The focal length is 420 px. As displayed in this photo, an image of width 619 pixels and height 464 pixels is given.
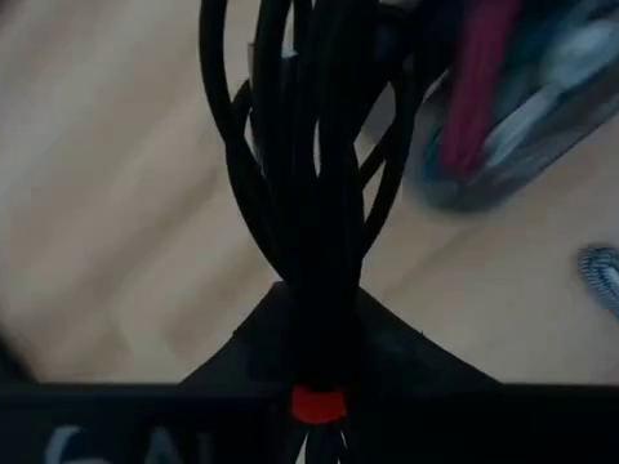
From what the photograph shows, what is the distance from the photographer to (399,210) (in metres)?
0.290

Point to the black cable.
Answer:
(310, 193)

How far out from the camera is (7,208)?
35.0cm

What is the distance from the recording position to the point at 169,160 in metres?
0.319

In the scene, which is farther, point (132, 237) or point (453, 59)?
point (132, 237)

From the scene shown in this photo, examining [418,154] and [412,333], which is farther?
[418,154]

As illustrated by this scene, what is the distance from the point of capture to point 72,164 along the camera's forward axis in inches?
13.18

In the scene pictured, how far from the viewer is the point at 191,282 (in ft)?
1.061

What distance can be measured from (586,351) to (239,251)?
0.241 meters

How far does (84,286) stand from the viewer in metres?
0.342

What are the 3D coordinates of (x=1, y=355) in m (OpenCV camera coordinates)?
(-0.278, 0.111, 0.355)

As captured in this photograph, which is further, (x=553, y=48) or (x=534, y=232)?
(x=534, y=232)

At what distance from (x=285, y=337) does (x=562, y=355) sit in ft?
0.889

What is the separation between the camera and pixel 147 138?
0.321 m

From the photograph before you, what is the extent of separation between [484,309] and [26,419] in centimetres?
29.1

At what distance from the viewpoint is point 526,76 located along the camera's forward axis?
0.236 m

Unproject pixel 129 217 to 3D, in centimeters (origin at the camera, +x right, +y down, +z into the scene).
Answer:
(-14.6, -1.2, 32.9)

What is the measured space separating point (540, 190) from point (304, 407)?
9.61 inches
